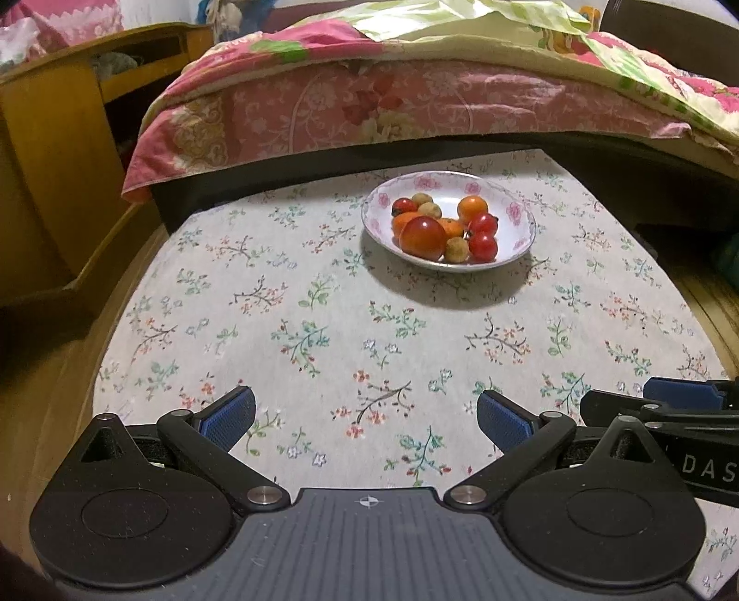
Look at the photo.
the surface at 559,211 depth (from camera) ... 39.5 centimetres
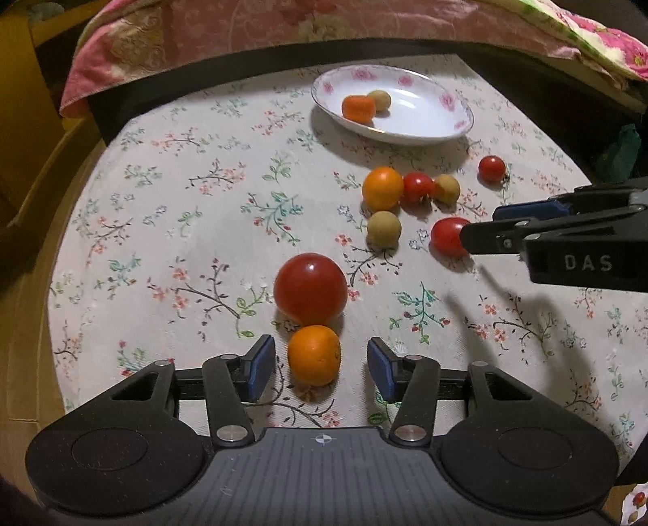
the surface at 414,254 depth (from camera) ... 21.8 centimetres
